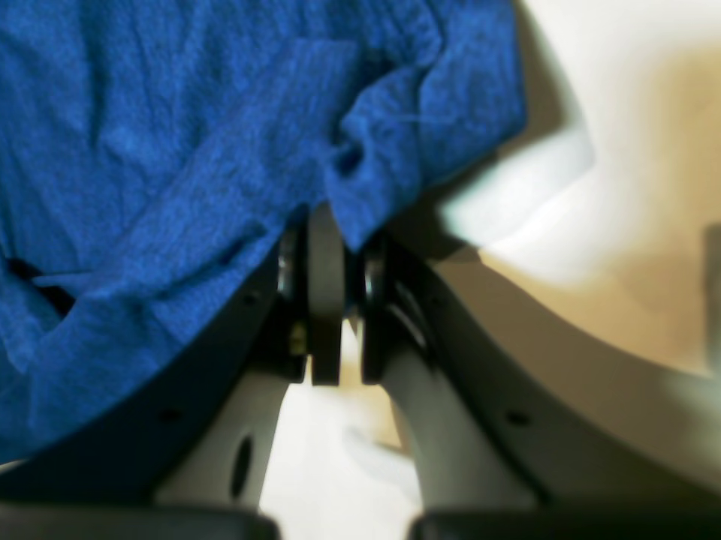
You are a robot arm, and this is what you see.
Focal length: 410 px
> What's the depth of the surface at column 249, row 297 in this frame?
I'd estimate 8.4 cm.
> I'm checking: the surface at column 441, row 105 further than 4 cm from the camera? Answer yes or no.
yes
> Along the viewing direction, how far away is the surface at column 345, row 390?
It's about 13.8 cm away.
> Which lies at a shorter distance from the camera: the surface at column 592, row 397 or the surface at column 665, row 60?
It's the surface at column 665, row 60.
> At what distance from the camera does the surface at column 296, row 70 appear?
Looks like 10.3 cm.
